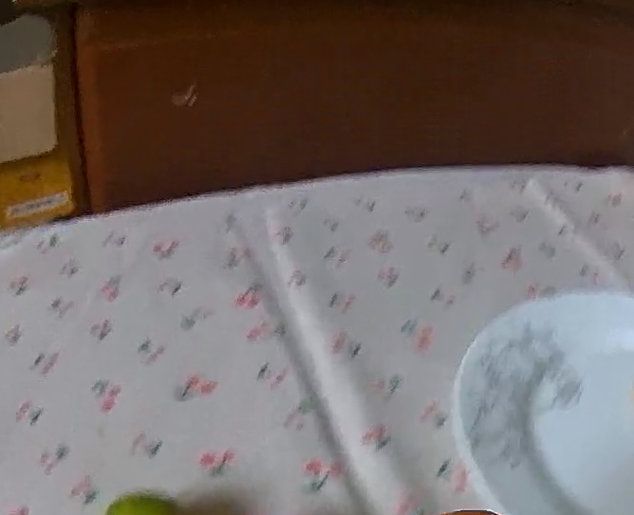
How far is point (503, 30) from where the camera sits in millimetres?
421

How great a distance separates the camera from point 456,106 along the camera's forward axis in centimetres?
44.9

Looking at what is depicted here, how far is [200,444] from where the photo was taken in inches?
11.04

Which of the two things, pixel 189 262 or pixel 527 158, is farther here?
pixel 527 158

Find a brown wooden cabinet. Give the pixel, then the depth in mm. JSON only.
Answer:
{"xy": [376, 67], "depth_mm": 420}

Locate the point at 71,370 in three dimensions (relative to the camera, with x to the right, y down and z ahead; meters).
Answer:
(-0.116, 0.047, 0.316)

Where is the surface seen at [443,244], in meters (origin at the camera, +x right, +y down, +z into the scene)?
(0.072, -0.008, 0.405)

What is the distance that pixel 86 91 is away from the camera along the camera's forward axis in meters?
0.39

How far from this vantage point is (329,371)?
31.5 centimetres

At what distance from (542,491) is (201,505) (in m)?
0.13

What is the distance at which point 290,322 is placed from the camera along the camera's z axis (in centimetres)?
34.4

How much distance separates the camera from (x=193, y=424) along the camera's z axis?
0.29 metres

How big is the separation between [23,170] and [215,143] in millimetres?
205

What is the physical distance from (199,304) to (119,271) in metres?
0.06

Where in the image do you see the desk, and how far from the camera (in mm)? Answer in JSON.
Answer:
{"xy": [27, 360], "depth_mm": 320}

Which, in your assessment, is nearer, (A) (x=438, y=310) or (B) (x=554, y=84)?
(A) (x=438, y=310)

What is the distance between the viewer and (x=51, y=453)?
0.899 feet

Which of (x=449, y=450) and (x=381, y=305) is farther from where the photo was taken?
(x=381, y=305)

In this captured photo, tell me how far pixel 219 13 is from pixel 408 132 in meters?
0.15
